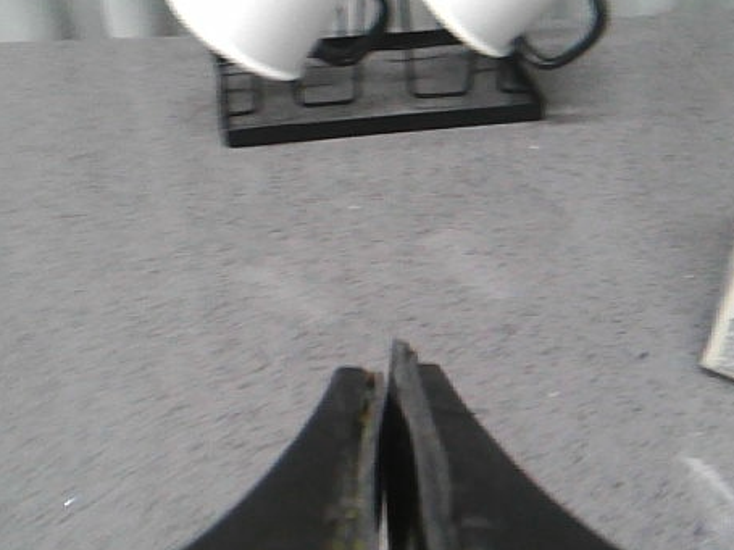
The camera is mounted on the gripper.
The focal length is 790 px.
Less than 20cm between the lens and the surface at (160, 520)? no
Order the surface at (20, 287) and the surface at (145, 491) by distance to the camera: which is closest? the surface at (145, 491)
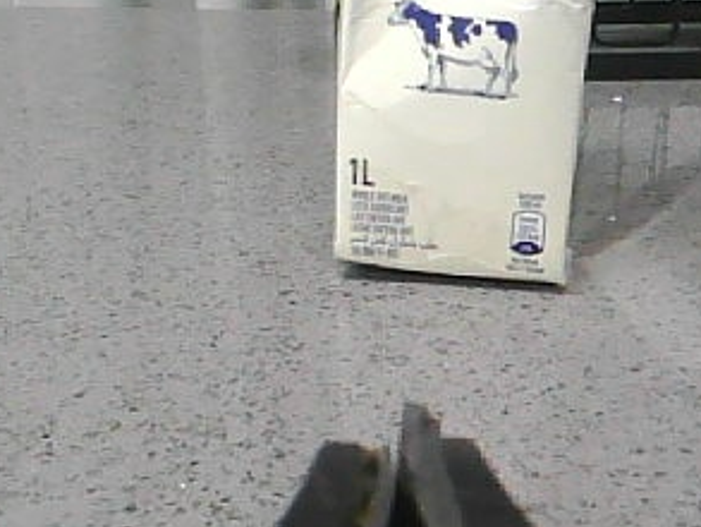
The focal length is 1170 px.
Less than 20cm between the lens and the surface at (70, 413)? no
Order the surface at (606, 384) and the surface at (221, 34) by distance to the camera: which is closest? the surface at (606, 384)
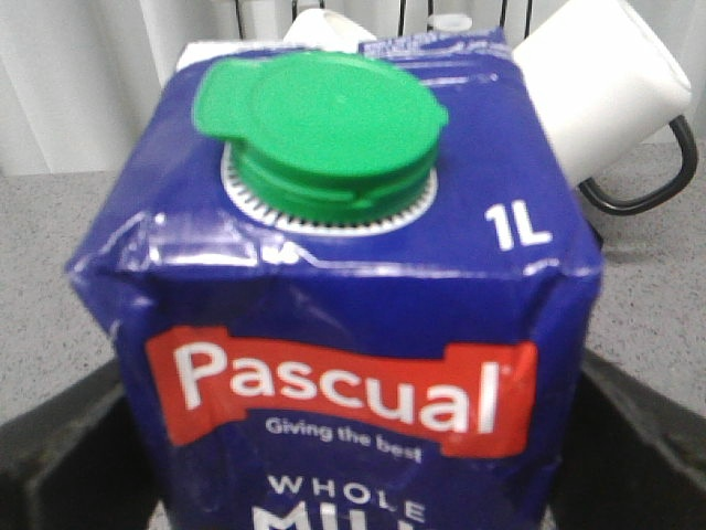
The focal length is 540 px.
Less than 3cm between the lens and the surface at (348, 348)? no
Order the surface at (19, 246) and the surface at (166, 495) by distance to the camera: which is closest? the surface at (166, 495)
